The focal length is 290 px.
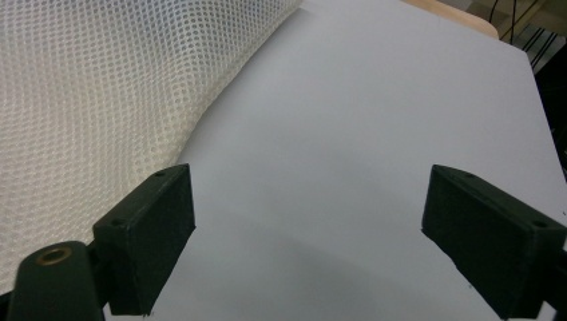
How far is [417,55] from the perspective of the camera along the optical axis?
0.253m

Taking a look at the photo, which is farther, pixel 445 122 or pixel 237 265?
pixel 445 122

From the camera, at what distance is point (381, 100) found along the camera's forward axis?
0.682 ft

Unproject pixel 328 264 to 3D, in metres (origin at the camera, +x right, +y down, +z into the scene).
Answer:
(0.021, 0.048, 0.135)

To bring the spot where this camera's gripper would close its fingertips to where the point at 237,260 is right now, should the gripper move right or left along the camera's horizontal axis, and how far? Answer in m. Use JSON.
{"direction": "left", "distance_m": 0.029}

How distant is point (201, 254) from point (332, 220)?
65 mm

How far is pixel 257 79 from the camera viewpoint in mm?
194

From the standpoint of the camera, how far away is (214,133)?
162mm

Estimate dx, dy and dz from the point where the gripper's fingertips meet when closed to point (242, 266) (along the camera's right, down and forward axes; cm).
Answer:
(-2.7, 4.0, 1.5)

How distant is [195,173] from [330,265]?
80 millimetres

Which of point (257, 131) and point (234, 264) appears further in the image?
point (257, 131)

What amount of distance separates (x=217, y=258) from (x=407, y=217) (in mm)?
101

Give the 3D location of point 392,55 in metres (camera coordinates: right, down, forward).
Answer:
(0.093, -0.089, 0.245)

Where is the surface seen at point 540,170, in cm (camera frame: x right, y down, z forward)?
(17.8, 0.7, 19.9)

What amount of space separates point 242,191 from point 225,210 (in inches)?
0.52

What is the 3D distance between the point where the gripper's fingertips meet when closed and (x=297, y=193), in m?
0.042

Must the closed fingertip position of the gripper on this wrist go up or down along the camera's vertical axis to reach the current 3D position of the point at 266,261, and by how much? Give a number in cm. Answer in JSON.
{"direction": "down", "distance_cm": 3.9}

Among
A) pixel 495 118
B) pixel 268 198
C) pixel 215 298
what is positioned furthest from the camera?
pixel 495 118

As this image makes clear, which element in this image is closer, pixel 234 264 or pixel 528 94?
pixel 234 264

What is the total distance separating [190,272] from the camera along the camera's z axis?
0.123m

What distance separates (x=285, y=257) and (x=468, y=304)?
0.090m

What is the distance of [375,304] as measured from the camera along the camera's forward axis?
128 millimetres

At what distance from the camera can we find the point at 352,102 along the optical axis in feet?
0.657

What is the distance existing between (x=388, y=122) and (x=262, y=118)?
86 millimetres

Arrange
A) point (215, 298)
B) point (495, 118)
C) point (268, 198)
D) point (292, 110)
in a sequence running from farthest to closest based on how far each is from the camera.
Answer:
point (495, 118)
point (292, 110)
point (268, 198)
point (215, 298)

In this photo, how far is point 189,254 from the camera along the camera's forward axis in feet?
0.414

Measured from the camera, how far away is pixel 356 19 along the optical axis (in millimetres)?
267
